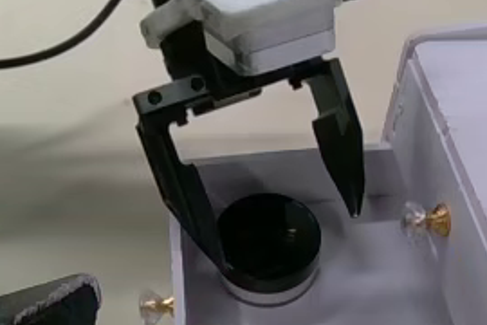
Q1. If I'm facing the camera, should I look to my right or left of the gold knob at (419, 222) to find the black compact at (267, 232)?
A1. right

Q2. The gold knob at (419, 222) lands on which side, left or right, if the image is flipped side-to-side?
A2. left

